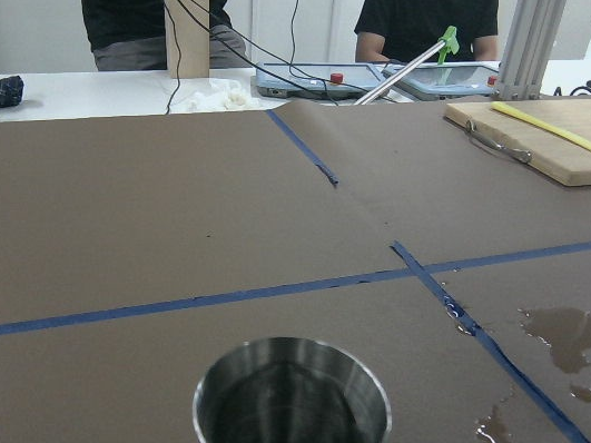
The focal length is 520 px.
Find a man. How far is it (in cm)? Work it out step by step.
Pixel: (416, 0)
Endpoints: (362, 12), (496, 12)
Size in pixels = 496 - 362 = 134 px
Actual size: about 46.7 cm
Depth = focal length * actual size / size in pixels = 520 * 46.7 / 134 = 181.2 cm
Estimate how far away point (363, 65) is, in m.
1.291
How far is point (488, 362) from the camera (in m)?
0.305
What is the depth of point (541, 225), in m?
0.455
